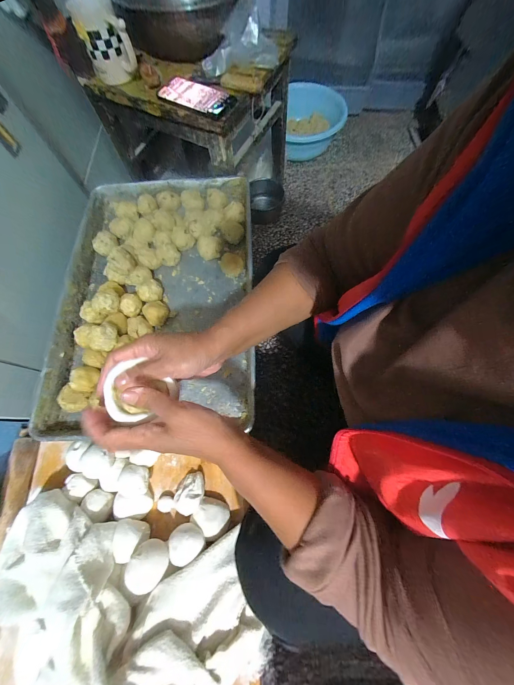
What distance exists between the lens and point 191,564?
0.337 meters

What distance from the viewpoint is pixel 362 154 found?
1029 millimetres

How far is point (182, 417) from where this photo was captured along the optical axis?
226mm

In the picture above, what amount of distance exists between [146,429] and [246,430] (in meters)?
0.197

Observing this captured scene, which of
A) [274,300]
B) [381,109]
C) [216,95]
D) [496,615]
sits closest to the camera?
[496,615]

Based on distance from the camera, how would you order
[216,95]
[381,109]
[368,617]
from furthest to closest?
[381,109] > [216,95] > [368,617]

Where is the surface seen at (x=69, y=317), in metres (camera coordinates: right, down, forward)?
(-0.390, -0.052, 0.492)

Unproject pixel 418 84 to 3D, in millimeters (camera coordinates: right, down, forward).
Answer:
(730, -1169, 1071)

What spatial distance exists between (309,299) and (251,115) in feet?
1.883

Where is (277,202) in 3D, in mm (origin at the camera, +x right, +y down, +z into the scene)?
(82, -556, 940)

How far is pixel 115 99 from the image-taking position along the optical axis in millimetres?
562

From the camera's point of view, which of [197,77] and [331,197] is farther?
[331,197]

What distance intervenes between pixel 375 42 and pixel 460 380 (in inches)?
52.08

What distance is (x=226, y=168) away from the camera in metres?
0.575

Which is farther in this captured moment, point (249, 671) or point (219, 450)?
point (249, 671)

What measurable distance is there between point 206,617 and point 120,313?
1.671ft

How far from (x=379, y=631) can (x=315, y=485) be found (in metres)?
0.103

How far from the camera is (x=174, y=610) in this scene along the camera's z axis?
12.23 inches

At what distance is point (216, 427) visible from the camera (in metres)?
0.236

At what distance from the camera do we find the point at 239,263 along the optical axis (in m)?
0.507

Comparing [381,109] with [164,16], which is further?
[381,109]

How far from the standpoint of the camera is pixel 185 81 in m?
0.521

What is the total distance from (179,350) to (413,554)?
0.915ft
